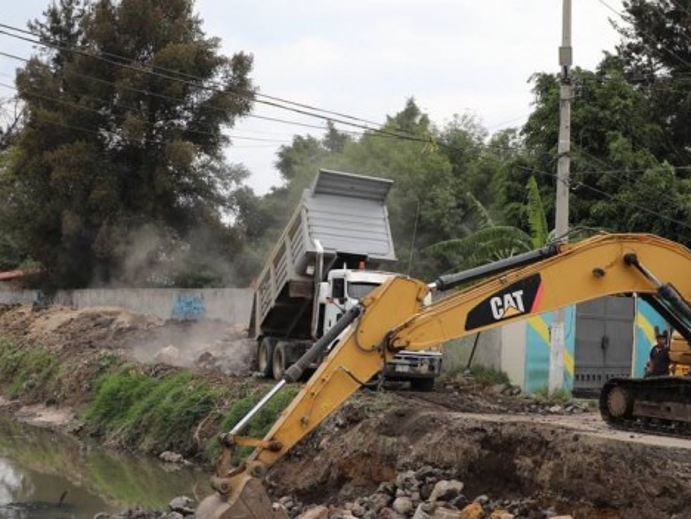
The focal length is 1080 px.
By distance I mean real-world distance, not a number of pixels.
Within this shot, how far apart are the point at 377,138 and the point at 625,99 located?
750 inches

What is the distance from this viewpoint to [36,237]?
43.1 metres

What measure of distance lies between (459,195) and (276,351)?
21702mm

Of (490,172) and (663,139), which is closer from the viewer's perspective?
(663,139)

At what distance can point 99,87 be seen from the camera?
41.1 meters

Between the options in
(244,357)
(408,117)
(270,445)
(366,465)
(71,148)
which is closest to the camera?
(270,445)

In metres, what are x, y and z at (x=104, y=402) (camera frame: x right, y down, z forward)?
(-5.31, 3.15, 23.58)

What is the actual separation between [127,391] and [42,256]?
21587 mm

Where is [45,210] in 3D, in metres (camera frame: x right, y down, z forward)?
(-11.70, -1.89, 42.18)

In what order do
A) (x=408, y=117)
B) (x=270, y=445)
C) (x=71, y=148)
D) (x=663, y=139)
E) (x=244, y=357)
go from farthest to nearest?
(x=408, y=117) → (x=71, y=148) → (x=663, y=139) → (x=244, y=357) → (x=270, y=445)

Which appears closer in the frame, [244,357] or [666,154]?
[244,357]

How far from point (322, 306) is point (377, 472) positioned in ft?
20.6

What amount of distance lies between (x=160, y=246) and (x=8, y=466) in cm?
2251

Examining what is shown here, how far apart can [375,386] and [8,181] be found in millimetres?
30428

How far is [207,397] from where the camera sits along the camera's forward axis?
66.8 feet

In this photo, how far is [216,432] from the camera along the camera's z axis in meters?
19.1

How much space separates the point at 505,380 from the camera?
21.8m

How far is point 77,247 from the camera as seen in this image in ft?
140

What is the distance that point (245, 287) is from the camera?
36.3 m

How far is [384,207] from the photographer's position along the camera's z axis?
74.2 feet

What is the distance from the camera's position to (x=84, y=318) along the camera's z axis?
33914mm

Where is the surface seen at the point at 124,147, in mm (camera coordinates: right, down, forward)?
(-8364, -4235, 41212)

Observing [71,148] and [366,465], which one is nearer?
[366,465]
